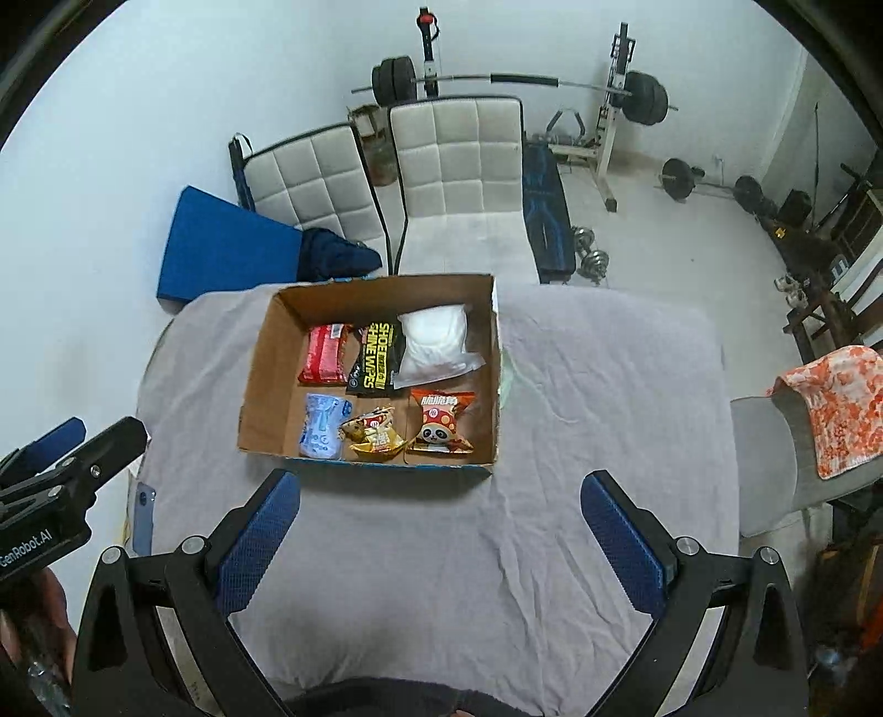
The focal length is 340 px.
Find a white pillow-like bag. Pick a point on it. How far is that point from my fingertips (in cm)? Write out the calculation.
Where the fingertips would meet: at (440, 467), depth: about 12.9 cm
White pillow-like bag: at (435, 344), depth: about 44.3 cm
Forward = object depth - fingertip depth = 44.3 - 12.9 = 31.4 cm
Right of the fingertips: about -0.4 cm
Down from the fingertips: about -7.5 cm
Total distance = sqrt(forward^2 + right^2 + down^2) = sqrt(31.4^2 + (-0.4)^2 + (-7.5)^2) = 32.3 cm
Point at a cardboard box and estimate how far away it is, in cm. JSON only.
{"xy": [259, 386], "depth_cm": 43.2}
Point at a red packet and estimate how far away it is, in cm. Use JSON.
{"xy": [325, 362], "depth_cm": 48.6}
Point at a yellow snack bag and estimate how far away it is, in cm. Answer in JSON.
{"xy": [374, 433], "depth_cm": 42.5}
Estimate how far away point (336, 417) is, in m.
0.45
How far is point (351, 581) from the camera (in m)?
0.39
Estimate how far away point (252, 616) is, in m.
0.36
